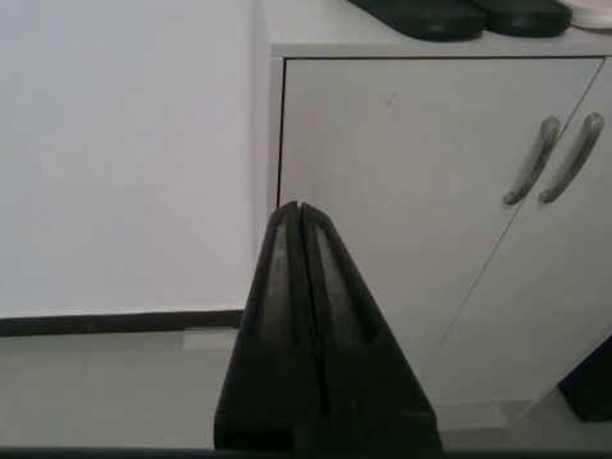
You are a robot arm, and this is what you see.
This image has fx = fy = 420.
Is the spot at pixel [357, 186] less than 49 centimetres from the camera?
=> yes
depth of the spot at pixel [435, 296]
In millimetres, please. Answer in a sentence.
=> The spot at pixel [435, 296] appears at a camera distance of 469 millimetres.
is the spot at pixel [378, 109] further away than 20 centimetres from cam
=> yes
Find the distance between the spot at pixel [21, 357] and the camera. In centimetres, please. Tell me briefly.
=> The depth of the spot at pixel [21, 357] is 74.7 centimetres.
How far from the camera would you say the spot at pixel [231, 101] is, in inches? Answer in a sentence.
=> Measured from the camera, the spot at pixel [231, 101] is 21.0 inches away.
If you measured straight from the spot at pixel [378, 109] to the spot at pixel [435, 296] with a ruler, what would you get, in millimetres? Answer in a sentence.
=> The direct distance between the spot at pixel [378, 109] and the spot at pixel [435, 296] works out to 251 millimetres.
